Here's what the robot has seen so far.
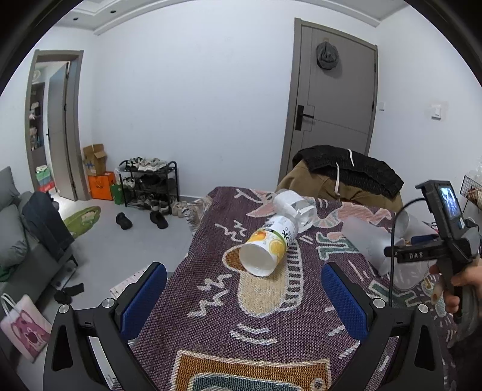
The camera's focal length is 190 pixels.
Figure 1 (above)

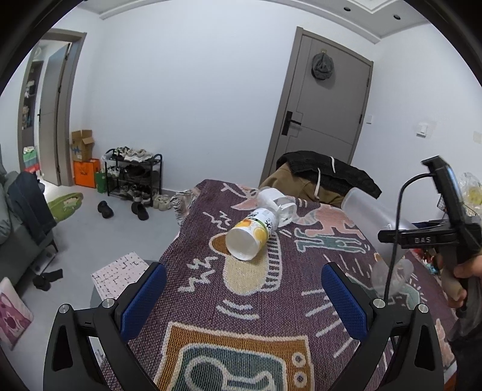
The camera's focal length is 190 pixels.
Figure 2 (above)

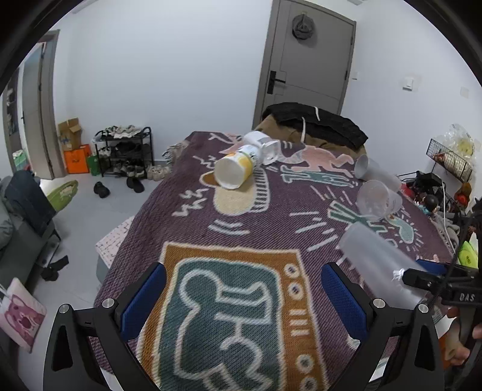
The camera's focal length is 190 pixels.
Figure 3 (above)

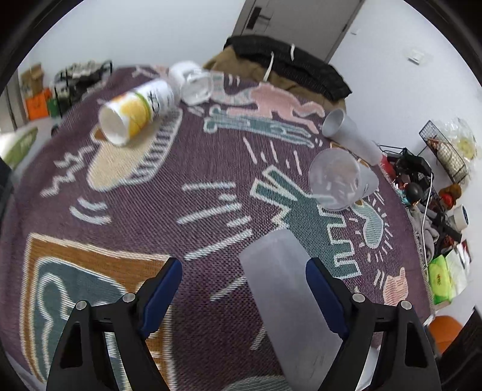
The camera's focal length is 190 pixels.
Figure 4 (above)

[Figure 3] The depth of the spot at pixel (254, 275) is 0.21 m.
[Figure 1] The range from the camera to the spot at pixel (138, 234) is 1.48 m.
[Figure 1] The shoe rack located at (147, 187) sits 1.69 m from the camera.
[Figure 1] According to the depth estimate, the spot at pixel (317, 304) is 0.24 m from the camera.
